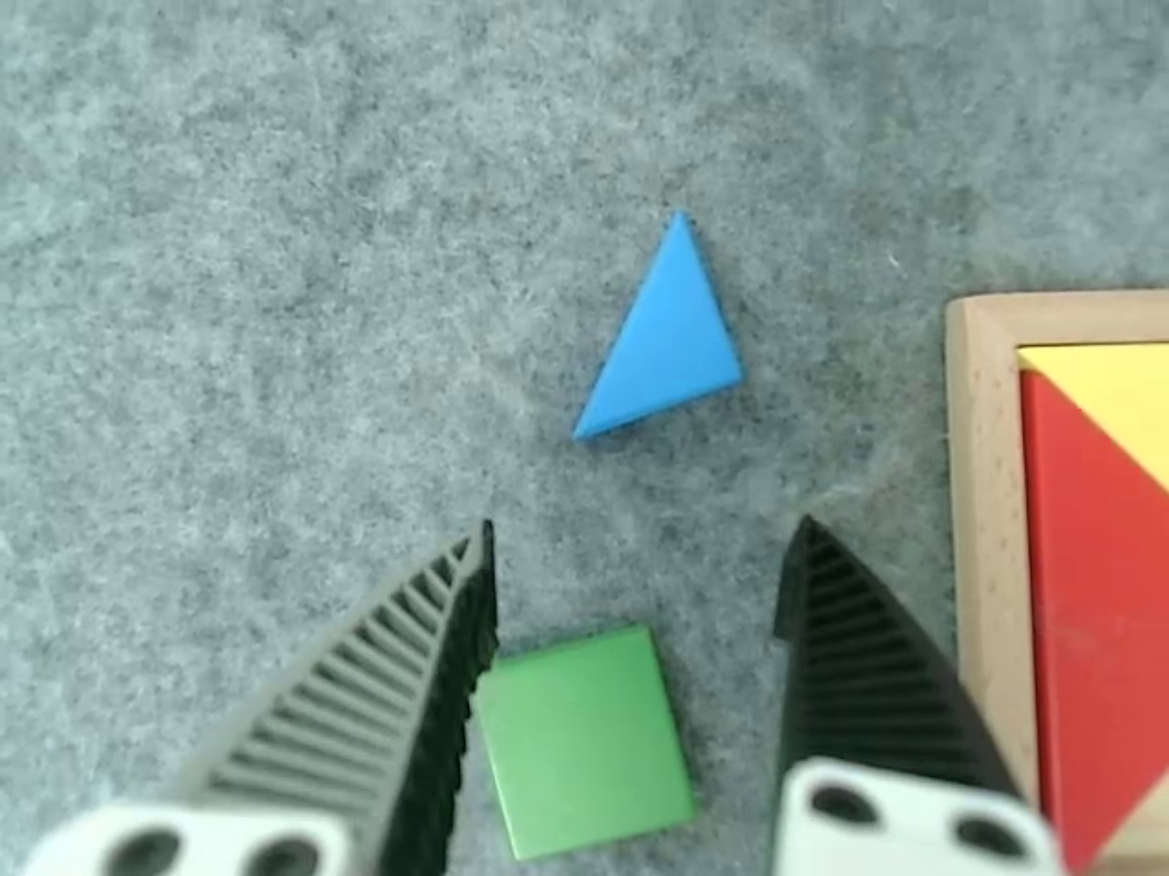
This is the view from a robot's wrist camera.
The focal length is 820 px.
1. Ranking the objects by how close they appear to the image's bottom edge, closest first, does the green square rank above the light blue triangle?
Yes
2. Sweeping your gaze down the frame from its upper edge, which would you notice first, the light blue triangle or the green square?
The light blue triangle
